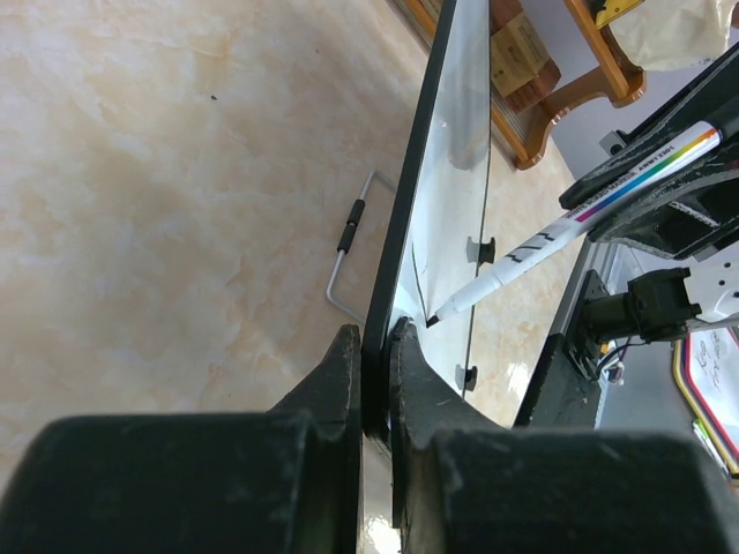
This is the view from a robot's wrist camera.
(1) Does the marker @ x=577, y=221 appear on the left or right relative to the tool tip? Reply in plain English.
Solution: For alignment with the marker @ x=577, y=221, the direction of travel is right.
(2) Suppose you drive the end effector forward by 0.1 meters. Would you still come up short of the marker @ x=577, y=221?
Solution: no
